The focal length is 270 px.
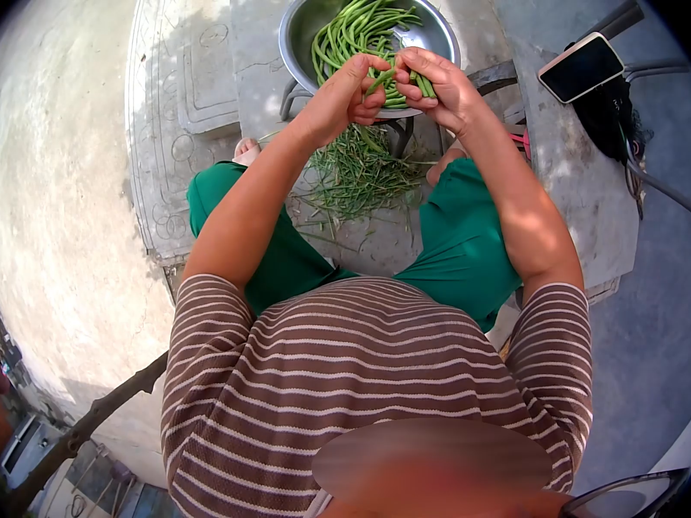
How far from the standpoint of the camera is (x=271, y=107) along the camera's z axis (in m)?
0.724

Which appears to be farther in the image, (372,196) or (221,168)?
(372,196)

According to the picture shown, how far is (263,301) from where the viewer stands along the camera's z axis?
1.272ft

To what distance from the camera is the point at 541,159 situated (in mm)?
330

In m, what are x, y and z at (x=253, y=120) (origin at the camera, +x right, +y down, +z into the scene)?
(-0.286, -0.442, 0.728)

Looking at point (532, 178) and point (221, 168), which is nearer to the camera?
point (532, 178)

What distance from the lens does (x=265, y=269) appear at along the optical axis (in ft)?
1.269

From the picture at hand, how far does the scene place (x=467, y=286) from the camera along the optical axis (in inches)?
15.74

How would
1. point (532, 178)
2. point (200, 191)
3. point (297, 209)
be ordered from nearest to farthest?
point (532, 178)
point (200, 191)
point (297, 209)

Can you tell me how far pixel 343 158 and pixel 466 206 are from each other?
0.473 meters

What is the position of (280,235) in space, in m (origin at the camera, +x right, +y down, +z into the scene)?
(-0.101, -0.037, 0.404)

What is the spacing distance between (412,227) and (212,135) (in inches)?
34.54

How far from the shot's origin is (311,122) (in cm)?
25.3

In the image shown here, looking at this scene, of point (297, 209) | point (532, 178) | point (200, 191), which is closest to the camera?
point (532, 178)

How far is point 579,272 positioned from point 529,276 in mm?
73

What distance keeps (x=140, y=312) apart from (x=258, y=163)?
1.903 metres

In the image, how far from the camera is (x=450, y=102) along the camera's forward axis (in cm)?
24.5

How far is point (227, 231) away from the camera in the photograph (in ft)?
0.916

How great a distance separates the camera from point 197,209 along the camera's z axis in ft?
1.053

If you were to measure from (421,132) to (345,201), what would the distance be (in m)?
0.349

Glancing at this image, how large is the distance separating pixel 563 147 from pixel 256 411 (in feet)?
1.905

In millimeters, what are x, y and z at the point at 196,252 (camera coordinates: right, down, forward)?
(-178, -10, 285)

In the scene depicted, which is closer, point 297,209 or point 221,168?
point 221,168
